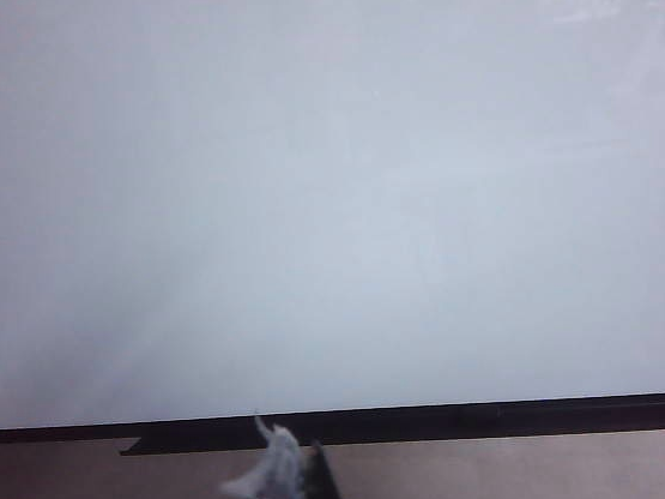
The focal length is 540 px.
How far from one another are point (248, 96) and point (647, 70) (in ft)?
0.886

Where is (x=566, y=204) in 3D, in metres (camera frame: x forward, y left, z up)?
(0.393, -0.171, 0.033)

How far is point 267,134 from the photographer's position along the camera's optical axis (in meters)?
0.403

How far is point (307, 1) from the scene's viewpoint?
35.9 cm

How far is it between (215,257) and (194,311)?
0.189ft

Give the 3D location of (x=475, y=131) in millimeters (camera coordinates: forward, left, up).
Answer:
(379, -100, 83)

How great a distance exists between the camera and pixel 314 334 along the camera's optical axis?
46.8 cm

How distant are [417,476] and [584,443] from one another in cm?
41.2

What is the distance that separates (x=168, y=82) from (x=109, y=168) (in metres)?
0.088

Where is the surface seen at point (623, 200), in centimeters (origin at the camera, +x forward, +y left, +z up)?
(38.7, -21.0, 3.5)

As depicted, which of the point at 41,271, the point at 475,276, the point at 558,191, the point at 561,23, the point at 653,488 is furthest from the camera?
the point at 653,488

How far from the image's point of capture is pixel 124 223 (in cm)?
45.6

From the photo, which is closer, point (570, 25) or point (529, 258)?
point (570, 25)

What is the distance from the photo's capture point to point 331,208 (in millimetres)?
417

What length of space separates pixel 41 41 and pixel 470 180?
13.00 inches

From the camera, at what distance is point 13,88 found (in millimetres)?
424

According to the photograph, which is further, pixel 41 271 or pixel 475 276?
pixel 41 271

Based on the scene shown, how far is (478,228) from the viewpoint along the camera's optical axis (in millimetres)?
408

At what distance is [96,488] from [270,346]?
86.3cm

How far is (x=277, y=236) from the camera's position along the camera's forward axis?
17.14 inches

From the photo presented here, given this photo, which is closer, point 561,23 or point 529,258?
point 561,23

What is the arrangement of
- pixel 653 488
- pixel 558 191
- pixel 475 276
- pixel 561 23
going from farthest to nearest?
pixel 653 488
pixel 475 276
pixel 558 191
pixel 561 23

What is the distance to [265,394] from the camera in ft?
1.650
